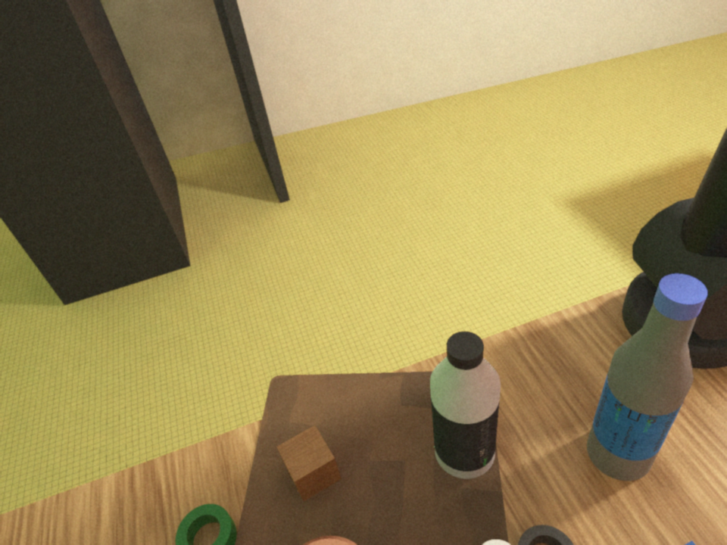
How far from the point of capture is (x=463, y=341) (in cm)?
44.8

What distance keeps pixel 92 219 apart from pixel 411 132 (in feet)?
4.575

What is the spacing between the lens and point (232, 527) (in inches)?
20.50

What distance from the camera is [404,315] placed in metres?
1.705

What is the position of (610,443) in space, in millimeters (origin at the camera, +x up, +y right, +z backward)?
(-154, 223, -494)

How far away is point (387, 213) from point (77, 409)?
122.1 cm

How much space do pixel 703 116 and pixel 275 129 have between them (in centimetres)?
187.5

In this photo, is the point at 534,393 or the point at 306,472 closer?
the point at 306,472

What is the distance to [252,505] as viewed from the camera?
54.8 cm

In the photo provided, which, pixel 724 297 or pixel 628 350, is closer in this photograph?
pixel 628 350

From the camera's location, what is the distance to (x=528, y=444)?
55.9 centimetres

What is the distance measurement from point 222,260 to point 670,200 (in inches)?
63.70

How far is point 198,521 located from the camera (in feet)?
1.741

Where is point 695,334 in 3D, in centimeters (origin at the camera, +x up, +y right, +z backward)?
(-6.7, 35.6, -58.8)

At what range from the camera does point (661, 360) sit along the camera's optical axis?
414mm

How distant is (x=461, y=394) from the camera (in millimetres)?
455

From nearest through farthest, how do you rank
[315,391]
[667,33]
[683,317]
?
[683,317] → [315,391] → [667,33]
